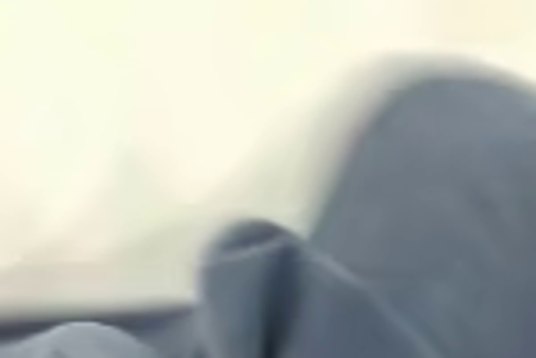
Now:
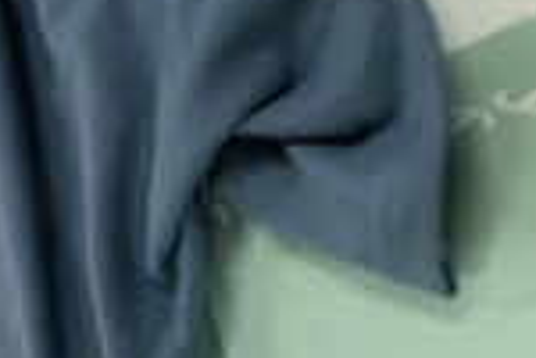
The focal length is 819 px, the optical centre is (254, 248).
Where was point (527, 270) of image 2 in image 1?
out of view
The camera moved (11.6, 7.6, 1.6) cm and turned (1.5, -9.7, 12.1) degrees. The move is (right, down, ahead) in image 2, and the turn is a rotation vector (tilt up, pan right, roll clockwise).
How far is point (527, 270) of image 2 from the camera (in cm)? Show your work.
Same point in image 1: out of view, so can't triangulate
Depth by eye ≈ 22.8 cm
